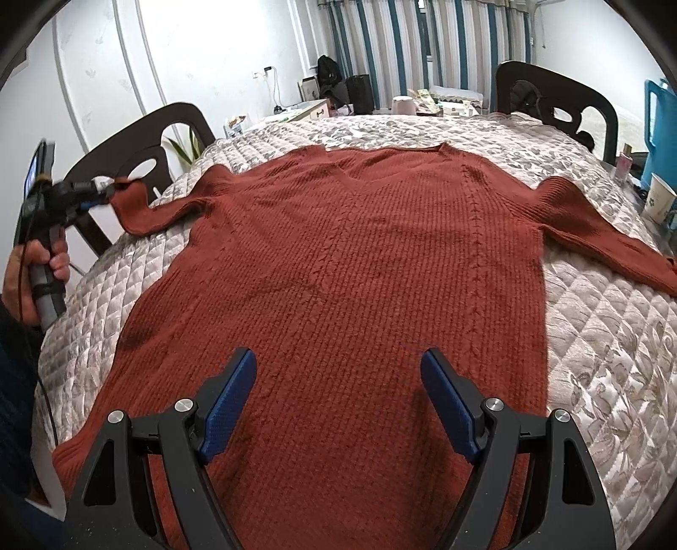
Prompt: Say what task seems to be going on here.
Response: Someone seems to be folding or spreading out a garment using hand-held grippers.

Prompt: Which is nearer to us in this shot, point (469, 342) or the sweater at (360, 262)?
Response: From the camera's viewpoint, the closer of point (469, 342) and the sweater at (360, 262) is point (469, 342).

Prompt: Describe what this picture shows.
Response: A rust-red knitted sweater is spread out on a table with a quilted, light-coloured cover, with dark chairs around it and a hand holding a gripper device at the left.

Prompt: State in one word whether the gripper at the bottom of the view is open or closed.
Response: Open

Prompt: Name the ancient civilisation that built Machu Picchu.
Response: Machu Picchu was built by the Inca civilisation.

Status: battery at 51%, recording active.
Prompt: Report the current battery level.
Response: The battery is at 51%.

